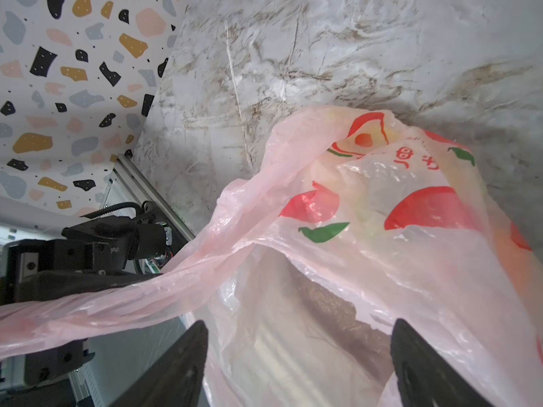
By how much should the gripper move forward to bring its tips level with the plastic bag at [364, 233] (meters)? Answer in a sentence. The gripper's remaining advance to be level with the plastic bag is 0.064 meters.
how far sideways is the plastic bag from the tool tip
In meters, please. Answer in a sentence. Taken left-right from the claw, the plastic bag is located 0.042 meters right.
